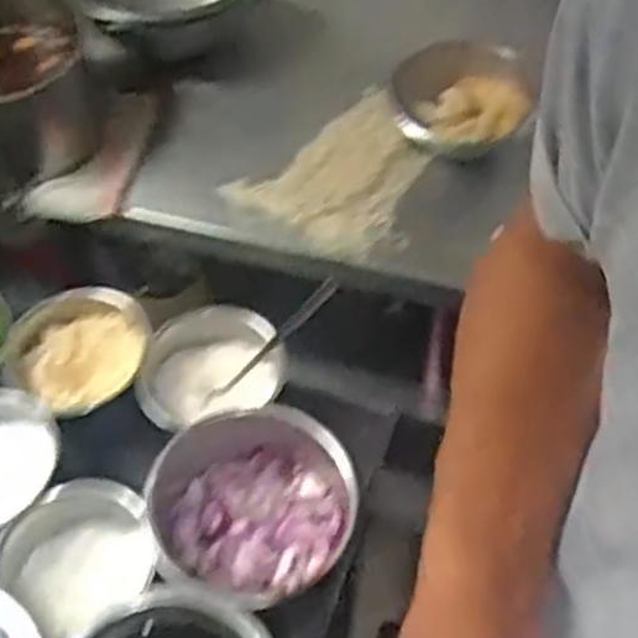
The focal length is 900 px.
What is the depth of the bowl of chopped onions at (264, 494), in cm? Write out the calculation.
Edge pixels: (145, 504), (359, 504)
Real size ≈ 17.0 cm
Size in pixels = 359 − 145 = 214 px
Depth = focal length × real size / size in pixels = 900 × 17.0 / 214 = 71.5 cm
